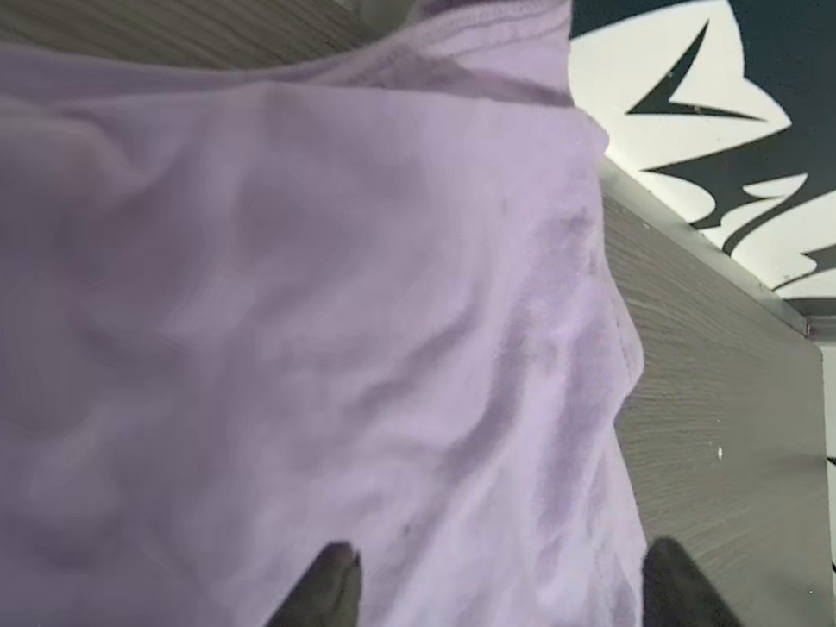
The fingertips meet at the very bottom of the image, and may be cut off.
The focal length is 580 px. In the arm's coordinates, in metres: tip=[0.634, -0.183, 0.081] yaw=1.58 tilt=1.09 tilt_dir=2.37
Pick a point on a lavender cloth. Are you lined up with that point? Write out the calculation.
Lavender cloth: at (87, 331)
Where the gripper would land, going straight down: (293, 537)
Gap right in the picture ≈ -0.044 m
Gap up in the picture ≈ 0.038 m
Picture right, in the arm's axes = (cos(yaw), sin(yaw)) = (cos(1.58), sin(1.58)) = (-0.009, 1.000)
Picture up, in the arm's axes = (-sin(yaw), cos(yaw)) = (-1.000, -0.009)
Move = gap right × picture right + gap up × picture up = -0.044 × (-0.009, 1.000) + 0.038 × (-1.000, -0.009) = (-0.038, -0.044) m
Target = tip + move = (0.634, -0.183) + (-0.038, -0.044) = (0.596, -0.227) m
Distance to move = √((-0.038)² + (-0.044)²) = 0.058 m
Lined up (within 0.02 m)? 0.058 ≥ 0.02, so no
